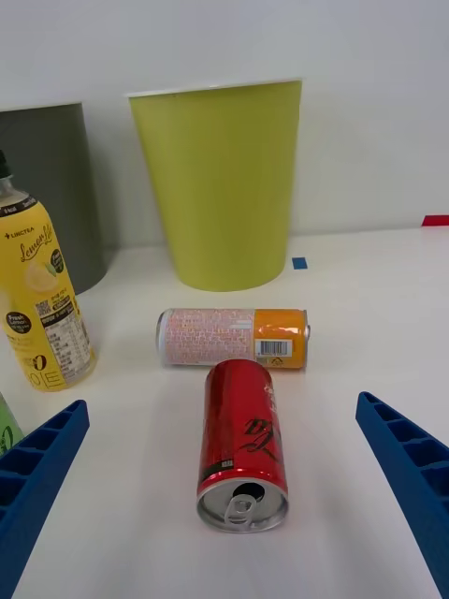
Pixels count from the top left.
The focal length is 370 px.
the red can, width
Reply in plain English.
To fit around the red can, the fingers should spread 48 millimetres.
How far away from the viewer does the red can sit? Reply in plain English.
The camera's distance to the red can comes out to 194 millimetres.
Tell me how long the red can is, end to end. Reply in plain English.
The span of the red can along its longest direction is 109 millimetres.
